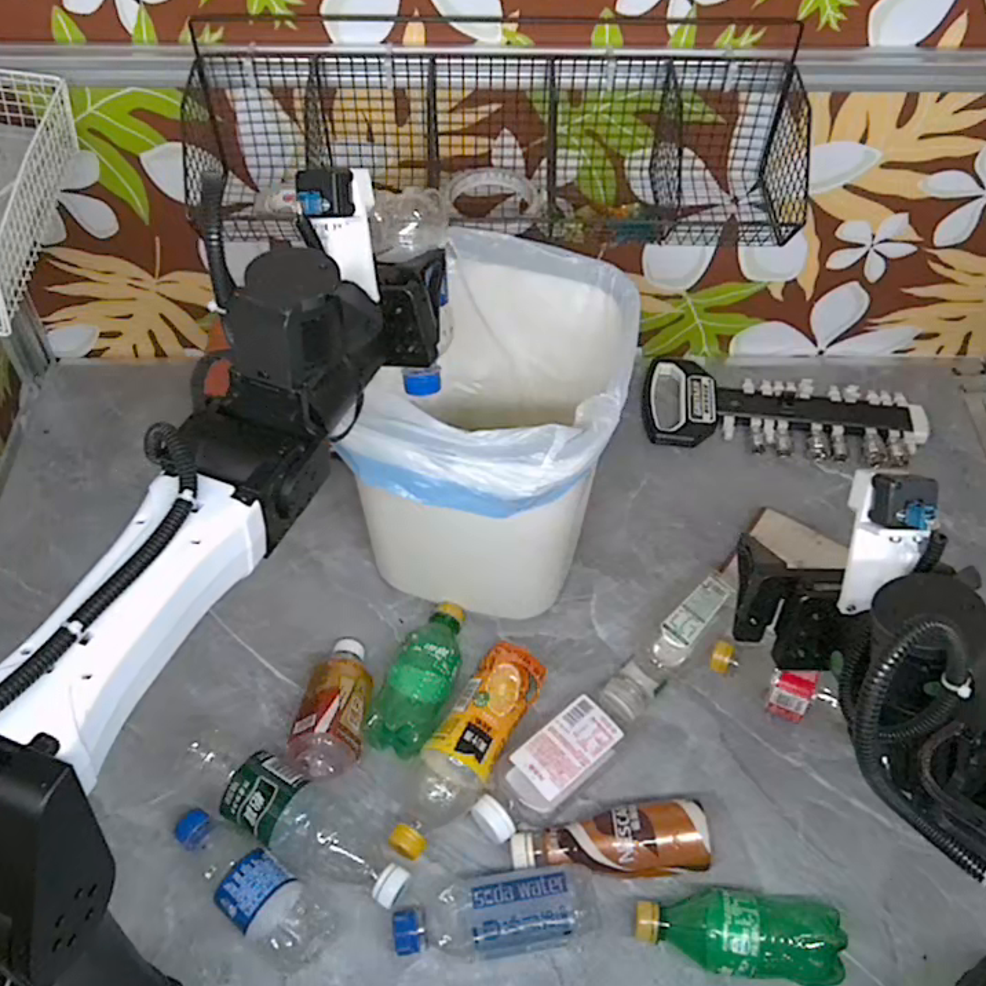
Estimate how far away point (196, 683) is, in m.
0.965
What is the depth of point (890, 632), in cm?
52.7
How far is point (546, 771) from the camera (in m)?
0.865
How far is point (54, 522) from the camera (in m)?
1.088
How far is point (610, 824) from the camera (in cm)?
83.1
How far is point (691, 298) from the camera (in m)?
1.188
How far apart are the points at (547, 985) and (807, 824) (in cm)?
26.5
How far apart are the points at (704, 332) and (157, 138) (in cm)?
65.9
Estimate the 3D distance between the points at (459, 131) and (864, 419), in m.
0.569
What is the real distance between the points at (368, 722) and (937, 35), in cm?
81.4
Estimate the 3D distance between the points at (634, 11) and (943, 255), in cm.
48.0
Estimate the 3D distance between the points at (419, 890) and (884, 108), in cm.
85.1
